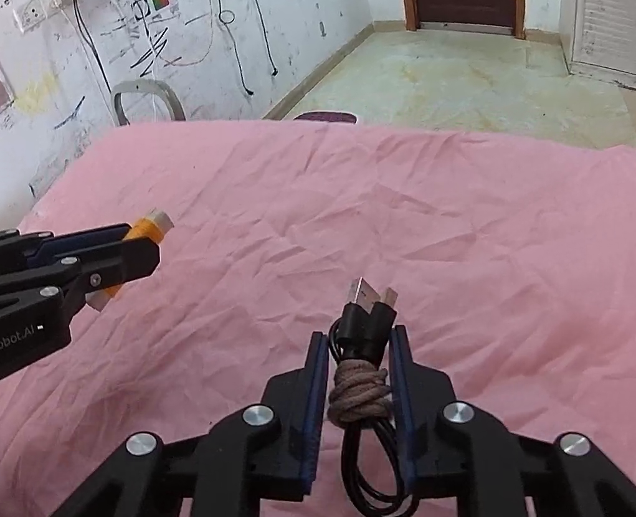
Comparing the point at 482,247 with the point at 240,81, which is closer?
the point at 482,247

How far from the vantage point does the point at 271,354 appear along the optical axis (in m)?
0.170

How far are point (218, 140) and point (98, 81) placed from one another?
101.9 cm

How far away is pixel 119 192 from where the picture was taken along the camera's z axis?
0.990 feet

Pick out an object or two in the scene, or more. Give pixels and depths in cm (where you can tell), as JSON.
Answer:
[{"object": "beige cord", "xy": [359, 393]}, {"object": "coiled black USB cable", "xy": [364, 322]}, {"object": "spool", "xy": [147, 228], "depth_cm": 16.9}]

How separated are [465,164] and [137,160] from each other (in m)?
0.291

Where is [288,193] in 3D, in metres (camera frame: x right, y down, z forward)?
(-0.019, -0.042, 0.242)

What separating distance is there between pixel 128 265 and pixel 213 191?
0.117m

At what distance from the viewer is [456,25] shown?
2.332 meters

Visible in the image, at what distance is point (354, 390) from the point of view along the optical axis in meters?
0.107

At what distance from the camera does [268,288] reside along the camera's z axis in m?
0.196

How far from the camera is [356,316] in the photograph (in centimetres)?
12.2

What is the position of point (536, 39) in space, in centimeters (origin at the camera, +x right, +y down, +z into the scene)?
(154.0, -158.8, 208.6)

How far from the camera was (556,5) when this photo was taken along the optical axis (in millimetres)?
1817

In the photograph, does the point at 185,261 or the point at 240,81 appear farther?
the point at 240,81

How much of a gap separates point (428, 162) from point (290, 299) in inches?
4.77

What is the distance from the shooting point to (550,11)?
1.885 metres

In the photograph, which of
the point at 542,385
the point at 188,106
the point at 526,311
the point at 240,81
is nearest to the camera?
the point at 542,385
